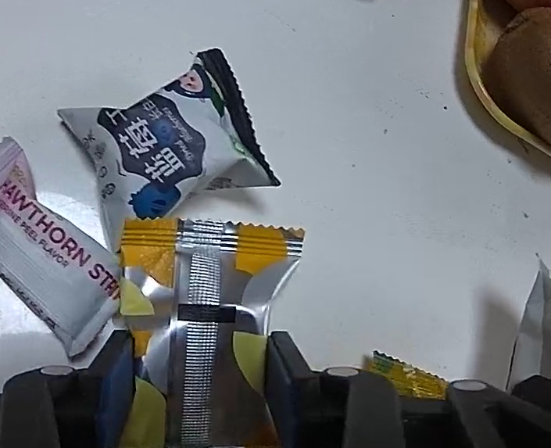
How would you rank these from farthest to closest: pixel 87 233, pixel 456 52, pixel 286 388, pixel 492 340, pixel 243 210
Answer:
pixel 456 52 → pixel 492 340 → pixel 243 210 → pixel 87 233 → pixel 286 388

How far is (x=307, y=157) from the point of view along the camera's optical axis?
0.21 m

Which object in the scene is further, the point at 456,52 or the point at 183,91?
the point at 456,52

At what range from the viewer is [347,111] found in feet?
0.72

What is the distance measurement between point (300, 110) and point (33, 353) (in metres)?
0.13

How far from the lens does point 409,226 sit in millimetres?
217

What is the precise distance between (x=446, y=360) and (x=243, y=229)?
0.344 feet

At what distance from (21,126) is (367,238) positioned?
12.7cm

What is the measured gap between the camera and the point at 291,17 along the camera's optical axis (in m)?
0.22

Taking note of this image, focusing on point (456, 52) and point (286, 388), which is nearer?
point (286, 388)

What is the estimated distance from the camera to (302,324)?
0.19m

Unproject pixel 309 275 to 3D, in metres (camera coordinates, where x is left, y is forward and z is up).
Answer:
(-0.012, 0.200, -0.018)

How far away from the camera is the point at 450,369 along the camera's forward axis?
21.0 centimetres

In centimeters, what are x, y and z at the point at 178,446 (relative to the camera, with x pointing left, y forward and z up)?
(2.3, 13.8, -5.6)

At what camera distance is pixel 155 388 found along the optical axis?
0.14 meters

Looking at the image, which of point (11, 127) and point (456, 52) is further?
point (456, 52)

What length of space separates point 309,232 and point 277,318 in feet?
0.11

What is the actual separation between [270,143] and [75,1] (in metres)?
0.09

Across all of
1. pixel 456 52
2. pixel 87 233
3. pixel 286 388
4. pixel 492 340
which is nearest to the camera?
pixel 286 388

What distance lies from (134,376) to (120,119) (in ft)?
0.24

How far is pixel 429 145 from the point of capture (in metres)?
0.23

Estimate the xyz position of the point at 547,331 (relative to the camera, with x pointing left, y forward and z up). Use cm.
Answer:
(-9.1, 17.6, -3.6)

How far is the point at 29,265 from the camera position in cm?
16.0
